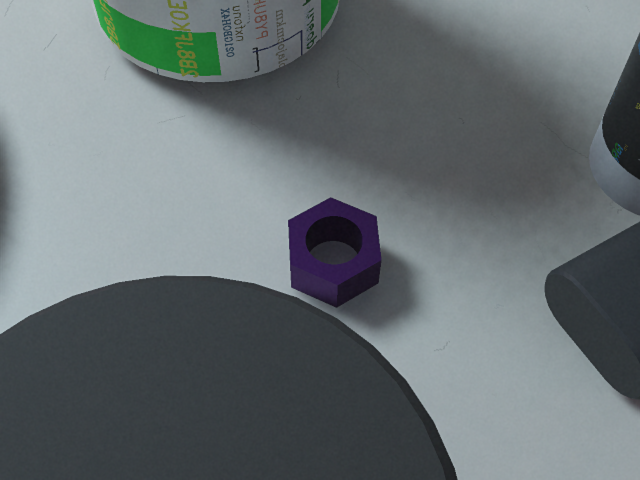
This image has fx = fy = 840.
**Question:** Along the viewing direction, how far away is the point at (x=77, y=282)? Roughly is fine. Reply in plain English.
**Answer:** The point at (x=77, y=282) has a depth from the camera of 247 mm.

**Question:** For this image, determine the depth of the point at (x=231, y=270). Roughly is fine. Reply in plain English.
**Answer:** The camera sees the point at (x=231, y=270) at a depth of 250 mm.

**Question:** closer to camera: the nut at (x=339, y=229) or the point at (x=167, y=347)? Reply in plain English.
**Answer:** In the depth comparison of the nut at (x=339, y=229) and the point at (x=167, y=347), the closer one is the point at (x=167, y=347).

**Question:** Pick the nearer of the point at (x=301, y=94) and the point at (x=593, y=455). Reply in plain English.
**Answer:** In this photo, of the point at (x=301, y=94) and the point at (x=593, y=455), the one closer to the camera is the point at (x=593, y=455).

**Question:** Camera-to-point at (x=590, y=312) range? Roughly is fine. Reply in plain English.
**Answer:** Measured from the camera, the point at (x=590, y=312) is 222 mm away.

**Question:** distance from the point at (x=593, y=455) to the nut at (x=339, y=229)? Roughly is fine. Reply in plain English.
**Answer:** The Euclidean distance from the point at (x=593, y=455) to the nut at (x=339, y=229) measures 93 mm.

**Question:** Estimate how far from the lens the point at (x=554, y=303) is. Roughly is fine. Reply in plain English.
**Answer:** From where the picture was taken, the point at (x=554, y=303) is about 237 mm away.

